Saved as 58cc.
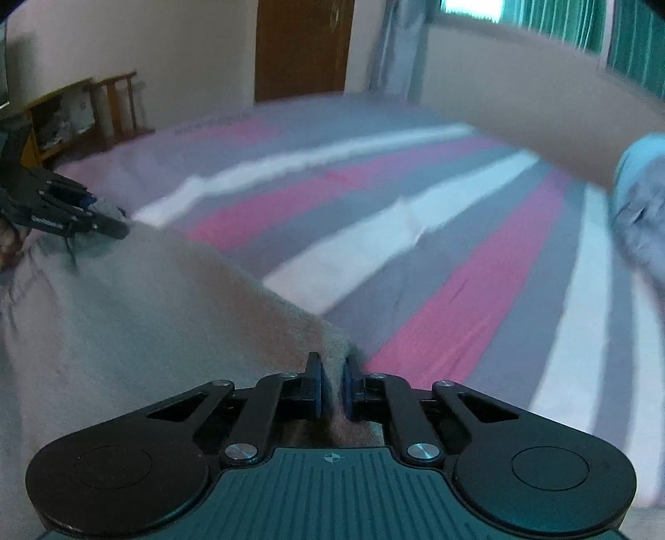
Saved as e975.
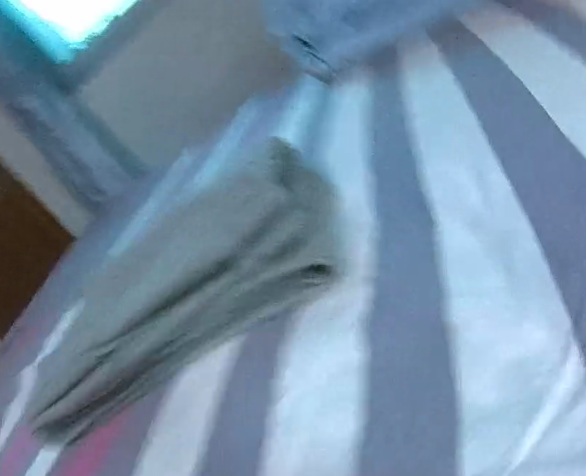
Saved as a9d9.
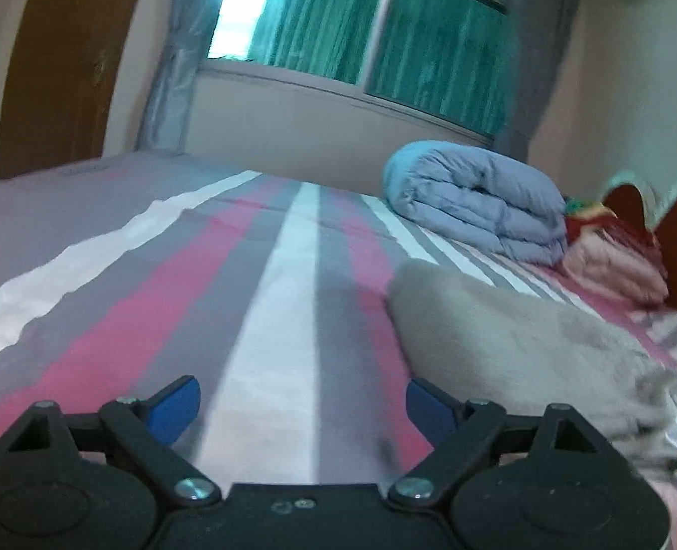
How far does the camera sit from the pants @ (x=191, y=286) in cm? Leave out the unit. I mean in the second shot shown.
44.5
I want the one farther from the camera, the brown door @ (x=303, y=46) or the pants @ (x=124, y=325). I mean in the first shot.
brown door
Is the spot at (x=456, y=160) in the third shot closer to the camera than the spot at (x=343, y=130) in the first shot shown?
no
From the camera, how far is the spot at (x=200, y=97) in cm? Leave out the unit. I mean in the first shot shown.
158.2
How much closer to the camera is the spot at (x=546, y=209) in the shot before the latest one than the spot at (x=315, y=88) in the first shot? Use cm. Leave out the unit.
122.6
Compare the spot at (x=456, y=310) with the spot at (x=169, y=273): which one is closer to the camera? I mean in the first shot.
spot at (x=169, y=273)
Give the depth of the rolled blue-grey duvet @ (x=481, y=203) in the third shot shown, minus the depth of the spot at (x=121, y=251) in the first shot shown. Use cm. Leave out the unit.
76.0
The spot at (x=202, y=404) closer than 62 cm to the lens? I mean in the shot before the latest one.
yes
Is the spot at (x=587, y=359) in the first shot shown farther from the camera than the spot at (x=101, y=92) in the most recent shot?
no
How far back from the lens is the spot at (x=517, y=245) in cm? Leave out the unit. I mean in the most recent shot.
98.8
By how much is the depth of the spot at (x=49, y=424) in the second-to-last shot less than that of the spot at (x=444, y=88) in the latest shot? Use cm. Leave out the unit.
127.5
